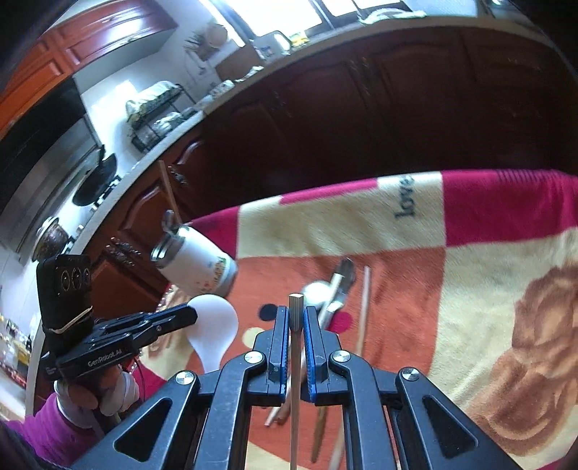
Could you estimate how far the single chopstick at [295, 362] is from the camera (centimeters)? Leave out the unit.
11
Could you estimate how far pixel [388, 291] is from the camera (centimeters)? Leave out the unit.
23
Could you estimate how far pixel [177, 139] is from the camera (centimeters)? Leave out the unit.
84
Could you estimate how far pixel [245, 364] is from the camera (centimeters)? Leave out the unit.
7
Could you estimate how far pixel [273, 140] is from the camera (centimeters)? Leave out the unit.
99
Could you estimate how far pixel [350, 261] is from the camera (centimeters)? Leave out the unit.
27
